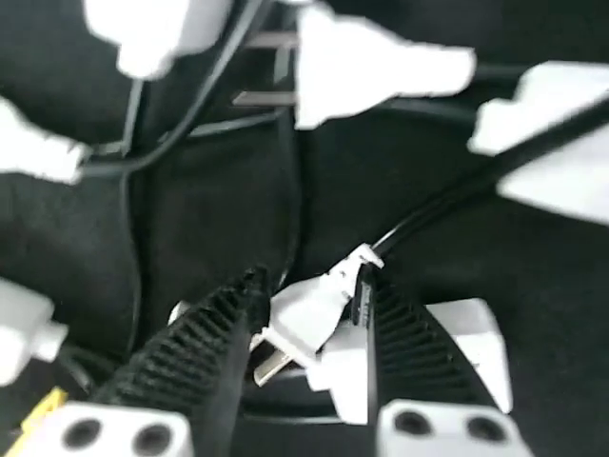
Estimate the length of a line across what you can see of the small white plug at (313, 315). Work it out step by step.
True size ≈ 2.0 cm
Opposite edges: (280, 292), (334, 329)
Size in the image = √((334 - 280)² + (329 - 292)²) = 65 px
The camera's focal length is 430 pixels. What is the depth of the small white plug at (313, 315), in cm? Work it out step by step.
Depth = focal length · true size / size in the image = 430 · 2.0 / 65 = 13.2 cm
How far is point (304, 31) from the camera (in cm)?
9.3
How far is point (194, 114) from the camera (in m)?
0.100
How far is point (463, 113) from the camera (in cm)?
10.8
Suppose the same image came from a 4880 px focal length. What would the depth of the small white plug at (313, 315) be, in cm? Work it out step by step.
Depth = focal length · true size / size in the image = 4880 · 2.0 / 65 = 150.2 cm
